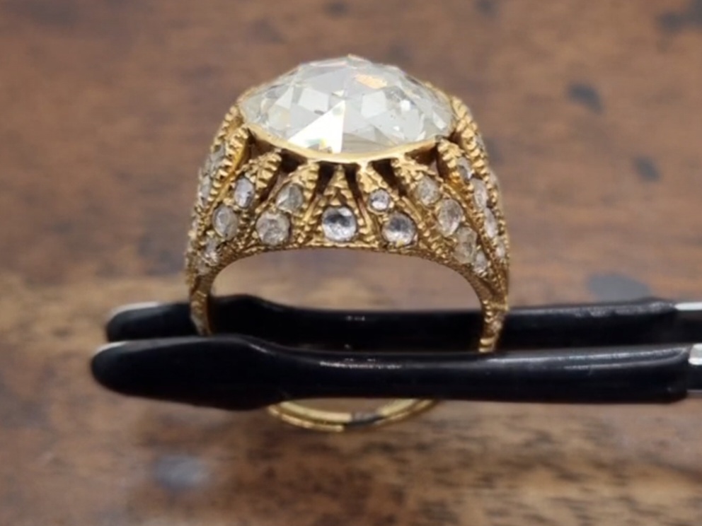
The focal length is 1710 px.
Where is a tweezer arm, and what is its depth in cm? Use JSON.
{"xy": [385, 374], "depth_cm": 11.4}
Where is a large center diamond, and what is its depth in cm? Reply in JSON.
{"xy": [348, 107], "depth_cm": 10.8}
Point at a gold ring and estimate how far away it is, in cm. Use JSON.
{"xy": [350, 191], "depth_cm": 10.7}
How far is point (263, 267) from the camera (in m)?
0.136
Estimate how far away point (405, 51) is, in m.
0.163
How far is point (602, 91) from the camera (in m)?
0.157
